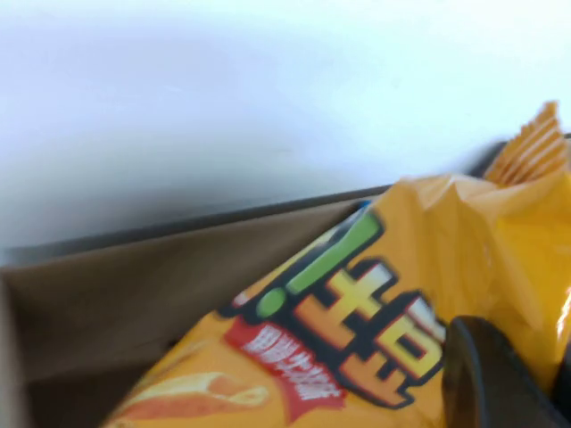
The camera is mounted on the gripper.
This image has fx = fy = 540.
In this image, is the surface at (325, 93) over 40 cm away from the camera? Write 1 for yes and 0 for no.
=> 0
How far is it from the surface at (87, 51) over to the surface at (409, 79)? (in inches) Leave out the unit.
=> 6.8
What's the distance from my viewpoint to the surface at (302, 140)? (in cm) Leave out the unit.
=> 30.2
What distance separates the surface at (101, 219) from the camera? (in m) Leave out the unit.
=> 0.282
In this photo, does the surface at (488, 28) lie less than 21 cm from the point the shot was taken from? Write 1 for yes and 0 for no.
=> 0
